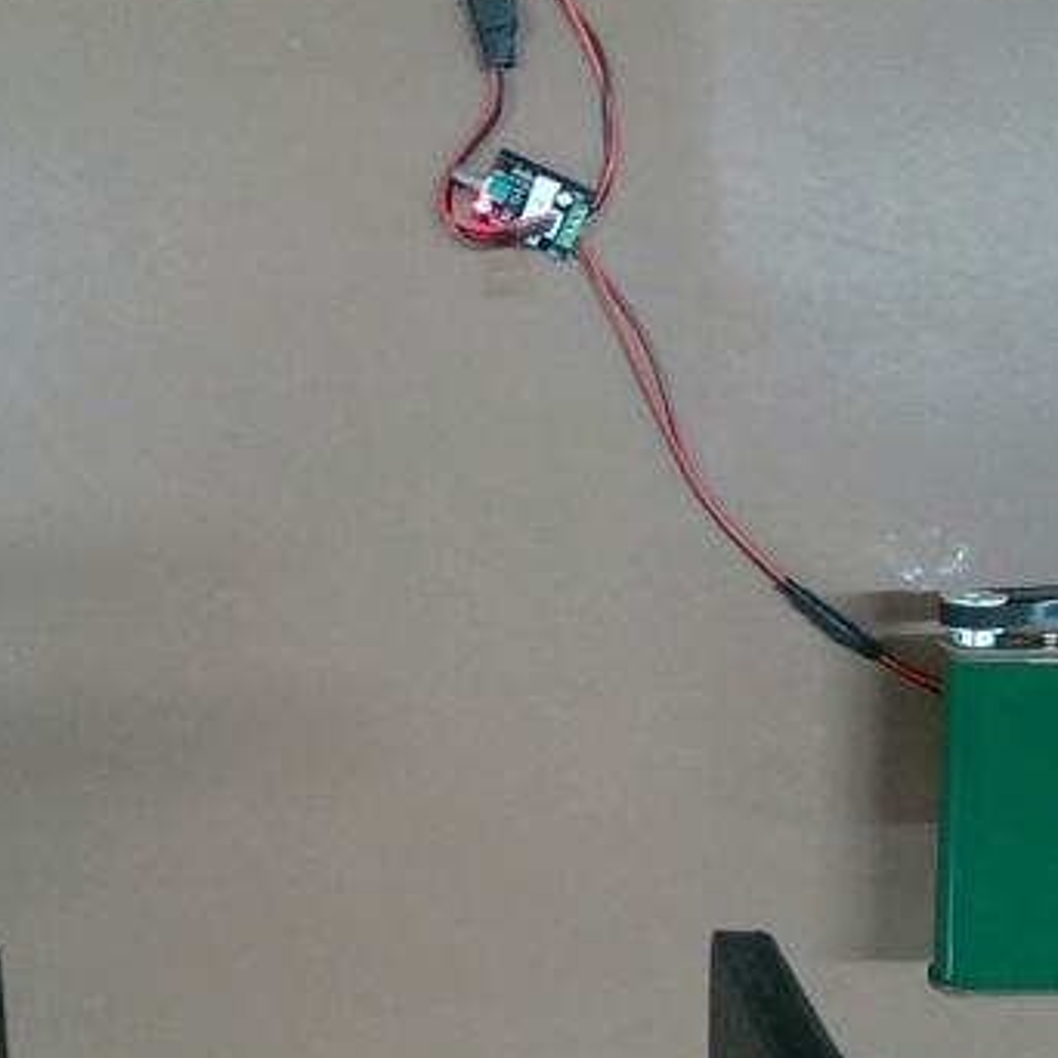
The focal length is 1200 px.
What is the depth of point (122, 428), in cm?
58.1
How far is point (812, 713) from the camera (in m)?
0.589
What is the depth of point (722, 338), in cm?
56.8
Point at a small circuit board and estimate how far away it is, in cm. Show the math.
Pixel: (524, 190)
Endpoints: (487, 178), (579, 229)
Span in pixels = sqrt((579 - 487)**2 + (229 - 178)**2) = 105 px
Physical span ~ 4.9 cm
Depth = focal length * physical span / span in pixels = 1200 * 4.9 / 105 = 56.0 cm
